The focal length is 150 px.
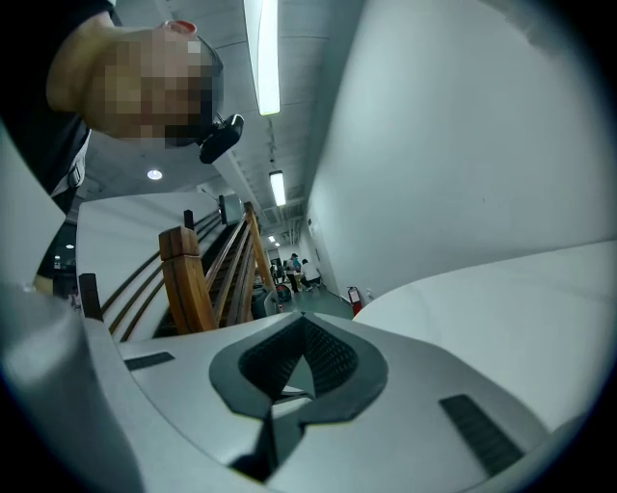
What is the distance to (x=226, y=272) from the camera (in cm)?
124.4

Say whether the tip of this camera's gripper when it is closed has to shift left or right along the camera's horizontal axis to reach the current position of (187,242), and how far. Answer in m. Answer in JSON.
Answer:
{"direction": "left", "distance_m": 0.622}

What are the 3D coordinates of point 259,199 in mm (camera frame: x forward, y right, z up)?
(3197, -1143, 1036)

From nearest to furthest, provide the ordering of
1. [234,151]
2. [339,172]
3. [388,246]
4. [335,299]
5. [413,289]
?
[413,289] < [388,246] < [339,172] < [234,151] < [335,299]

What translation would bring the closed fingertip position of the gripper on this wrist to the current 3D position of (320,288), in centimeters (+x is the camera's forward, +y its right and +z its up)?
(396.6, 33.2, -121.3)

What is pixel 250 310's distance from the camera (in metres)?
1.60

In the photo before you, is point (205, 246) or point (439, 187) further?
point (205, 246)

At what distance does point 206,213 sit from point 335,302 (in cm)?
411.7

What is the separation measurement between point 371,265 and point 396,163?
36.99 inches

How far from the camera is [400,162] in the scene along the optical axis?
0.67 meters

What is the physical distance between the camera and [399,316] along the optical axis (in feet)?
1.09

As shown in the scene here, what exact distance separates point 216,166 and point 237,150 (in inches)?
13.85

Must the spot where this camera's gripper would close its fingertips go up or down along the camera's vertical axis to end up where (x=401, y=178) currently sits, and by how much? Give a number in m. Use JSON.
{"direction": "up", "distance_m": 0.431}

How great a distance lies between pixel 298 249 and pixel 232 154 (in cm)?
407.3

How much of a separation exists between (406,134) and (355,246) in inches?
46.37

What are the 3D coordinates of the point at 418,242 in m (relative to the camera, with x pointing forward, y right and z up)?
(0.726, 0.633, 0.013)

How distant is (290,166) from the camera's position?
92.88 inches

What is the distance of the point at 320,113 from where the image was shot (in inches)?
51.19

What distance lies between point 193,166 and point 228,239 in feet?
14.49

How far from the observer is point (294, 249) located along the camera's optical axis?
5.41m

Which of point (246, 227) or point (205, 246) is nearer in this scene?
point (246, 227)

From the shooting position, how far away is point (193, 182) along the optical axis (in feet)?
14.23

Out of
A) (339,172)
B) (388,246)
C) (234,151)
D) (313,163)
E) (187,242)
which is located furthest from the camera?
(313,163)

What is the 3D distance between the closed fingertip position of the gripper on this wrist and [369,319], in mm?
366

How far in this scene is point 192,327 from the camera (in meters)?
0.54

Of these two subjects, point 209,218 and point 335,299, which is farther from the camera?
point 209,218

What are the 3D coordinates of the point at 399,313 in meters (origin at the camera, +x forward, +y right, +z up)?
(0.347, 0.253, -0.193)
